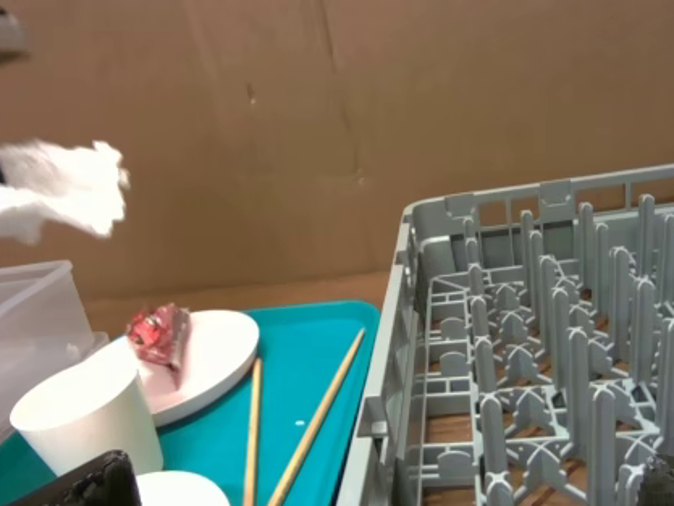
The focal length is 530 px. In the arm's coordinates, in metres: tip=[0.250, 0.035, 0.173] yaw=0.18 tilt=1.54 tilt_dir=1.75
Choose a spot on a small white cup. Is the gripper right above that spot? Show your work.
Small white cup: pixel (83, 417)
Where the gripper would land: below the image
Offset right in the image ~ -0.202 m
Offset up in the image ~ 0.176 m
Image right, in the arm's axes = (cos(yaw), sin(yaw)) = (cos(0.18), sin(0.18)) = (0.984, 0.179)
Image up, in the arm's axes = (-sin(yaw), cos(yaw)) = (-0.179, 0.984)
Move = offset right * image right + offset up * image up = -0.202 * (0.984, 0.179) + 0.176 * (-0.179, 0.984) = (-0.230, 0.137) m
New position = tip + move = (0.250, 0.035) + (-0.230, 0.137) = (0.020, 0.172) m
Length of the move = sqrt((-0.230)**2 + 0.137**2) = 0.268 m
Lined up (within 0.02 m)? 0.268 >= 0.02, so no
